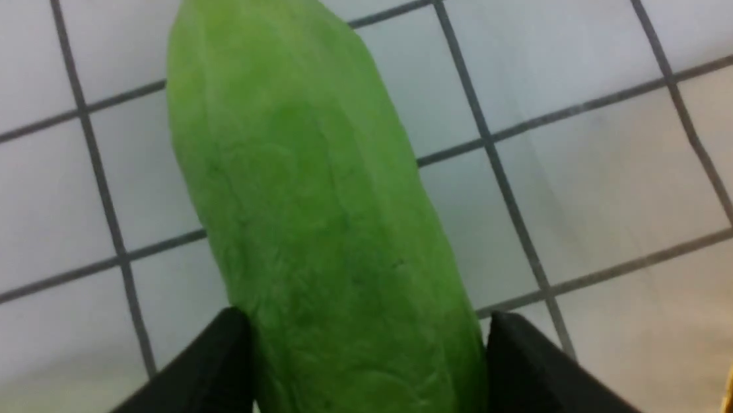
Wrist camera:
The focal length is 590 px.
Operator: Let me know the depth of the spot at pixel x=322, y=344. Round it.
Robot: 10 centimeters.
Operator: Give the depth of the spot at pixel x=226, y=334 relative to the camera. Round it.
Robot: 10 centimeters.
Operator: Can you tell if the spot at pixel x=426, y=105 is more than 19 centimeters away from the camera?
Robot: Nope.
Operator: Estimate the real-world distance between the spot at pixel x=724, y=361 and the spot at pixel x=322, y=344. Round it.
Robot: 10 centimeters.
